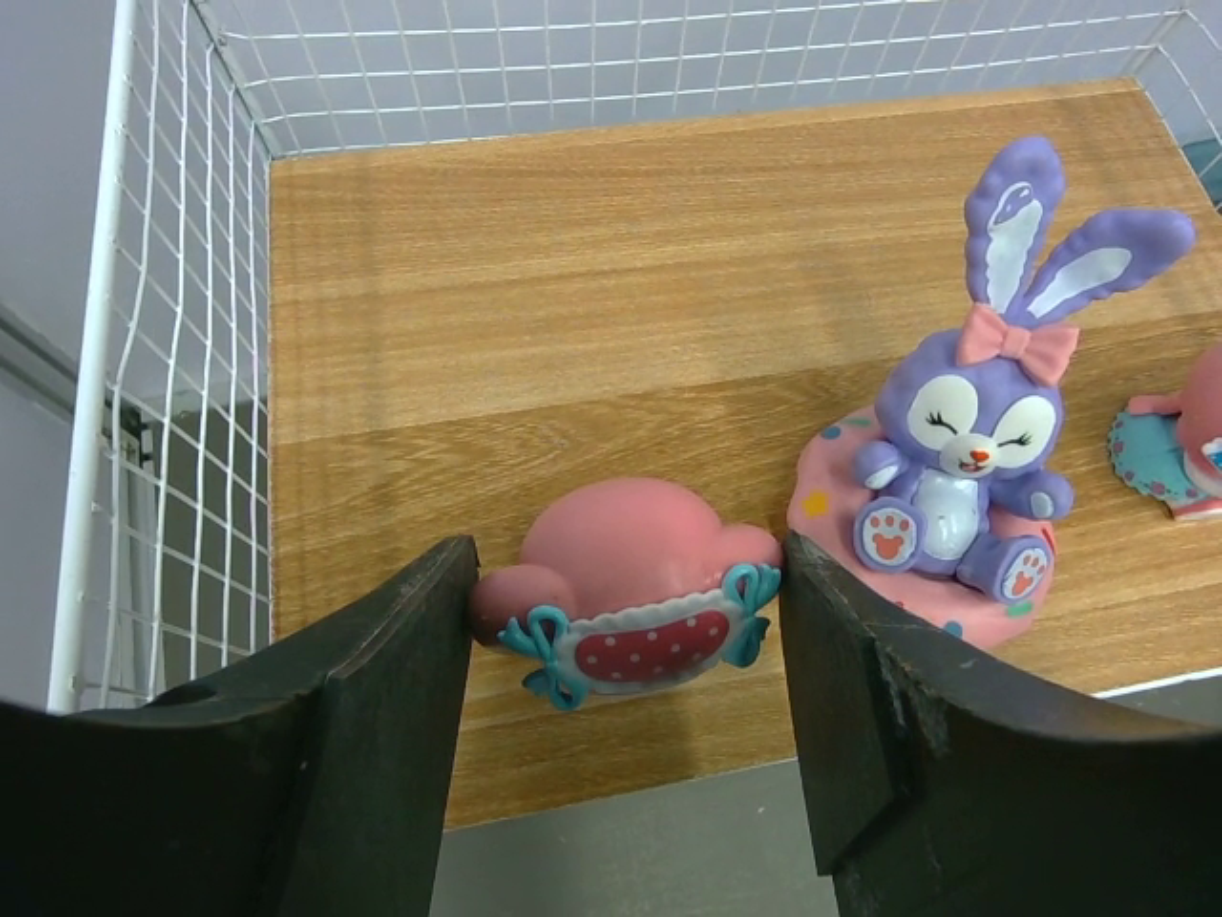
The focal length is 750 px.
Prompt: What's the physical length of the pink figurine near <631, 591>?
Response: 5.7cm.

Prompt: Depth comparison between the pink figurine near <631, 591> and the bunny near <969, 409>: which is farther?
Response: The bunny.

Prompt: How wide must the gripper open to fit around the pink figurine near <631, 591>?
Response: 3.8cm.

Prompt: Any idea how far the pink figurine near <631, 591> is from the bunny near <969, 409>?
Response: 7.9cm.

